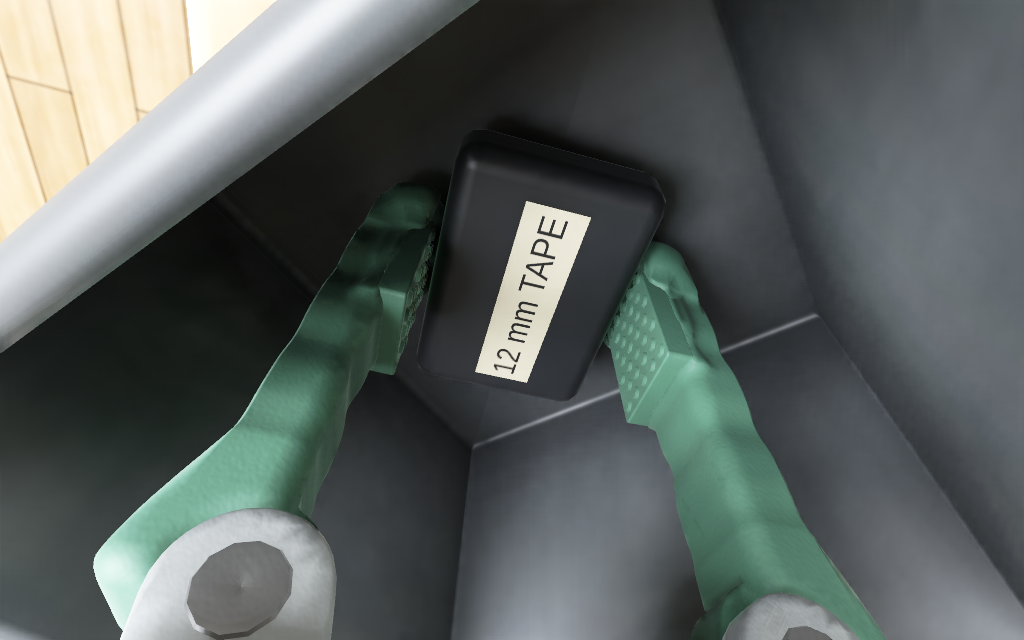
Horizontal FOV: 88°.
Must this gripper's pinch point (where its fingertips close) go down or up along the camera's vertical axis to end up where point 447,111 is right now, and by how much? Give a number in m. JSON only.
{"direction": "up", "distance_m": 0.033}

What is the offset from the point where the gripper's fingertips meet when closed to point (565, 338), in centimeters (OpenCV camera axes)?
(0.9, 1.8, -0.4)

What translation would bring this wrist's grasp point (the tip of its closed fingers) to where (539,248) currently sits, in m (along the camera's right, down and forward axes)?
(0.002, -0.002, -0.020)

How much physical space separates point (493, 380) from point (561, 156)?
61mm

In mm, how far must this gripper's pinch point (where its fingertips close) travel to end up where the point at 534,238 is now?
22

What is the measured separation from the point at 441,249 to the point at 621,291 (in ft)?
0.139

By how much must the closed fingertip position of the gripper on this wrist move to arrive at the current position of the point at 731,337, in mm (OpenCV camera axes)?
(61, 19, 21)

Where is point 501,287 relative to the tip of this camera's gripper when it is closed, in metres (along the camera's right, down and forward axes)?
(-0.006, 0.006, -0.014)

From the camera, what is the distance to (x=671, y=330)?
0.109m

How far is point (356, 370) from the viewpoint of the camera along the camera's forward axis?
0.302ft

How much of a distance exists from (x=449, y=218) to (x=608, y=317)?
0.146 feet

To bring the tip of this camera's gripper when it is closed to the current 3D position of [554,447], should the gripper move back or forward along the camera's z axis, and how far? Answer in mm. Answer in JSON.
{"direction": "forward", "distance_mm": 35}

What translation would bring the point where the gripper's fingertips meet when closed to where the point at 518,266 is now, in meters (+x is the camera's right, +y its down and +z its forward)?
(-0.003, 0.002, -0.017)

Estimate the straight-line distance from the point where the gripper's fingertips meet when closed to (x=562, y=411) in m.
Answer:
0.063

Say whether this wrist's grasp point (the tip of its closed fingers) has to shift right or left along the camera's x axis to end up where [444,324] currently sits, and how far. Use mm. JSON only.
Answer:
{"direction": "left", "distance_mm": 21}

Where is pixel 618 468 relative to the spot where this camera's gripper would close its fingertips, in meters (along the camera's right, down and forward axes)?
(0.026, 0.056, 0.015)

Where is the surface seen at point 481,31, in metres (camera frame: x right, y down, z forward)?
(-0.006, -0.059, 0.109)

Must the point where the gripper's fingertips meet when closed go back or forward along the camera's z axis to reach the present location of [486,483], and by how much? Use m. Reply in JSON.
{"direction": "forward", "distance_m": 0.040}

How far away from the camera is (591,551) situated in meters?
0.137

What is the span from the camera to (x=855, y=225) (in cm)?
8.3
